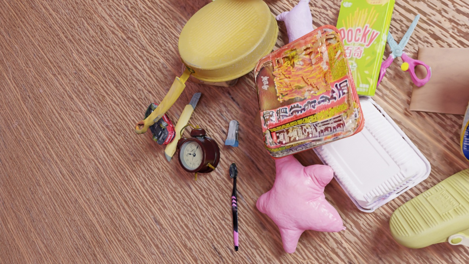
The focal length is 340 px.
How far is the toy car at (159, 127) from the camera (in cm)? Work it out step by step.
Edge pixels: (150, 103), (167, 144)
Physical size ≈ 10.6 cm
Apparent size = sqrt((167 - 150)^2 + (144 - 103)^2) = 44 px
Depth = focal length * physical size / apparent size = 340 * 10.6 / 44 = 81.9 cm
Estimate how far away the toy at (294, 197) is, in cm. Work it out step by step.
Edge pixels: (290, 154), (325, 231)
Physical size ≈ 15.1 cm
Apparent size = sqrt((325 - 290)^2 + (231 - 154)^2) = 85 px
Depth = focal length * physical size / apparent size = 340 * 15.1 / 85 = 60.4 cm
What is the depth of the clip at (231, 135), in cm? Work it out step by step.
Edge pixels: (236, 120), (231, 146)
Physical size ≈ 5.5 cm
Apparent size = sqrt((236 - 231)^2 + (146 - 120)^2) = 26 px
Depth = focal length * physical size / apparent size = 340 * 5.5 / 26 = 71.9 cm
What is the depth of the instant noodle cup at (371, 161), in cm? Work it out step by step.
Edge pixels: (360, 96), (428, 176)
Physical size ≈ 17.4 cm
Apparent size = sqrt((428 - 360)^2 + (176 - 96)^2) = 105 px
Depth = focal length * physical size / apparent size = 340 * 17.4 / 105 = 56.3 cm
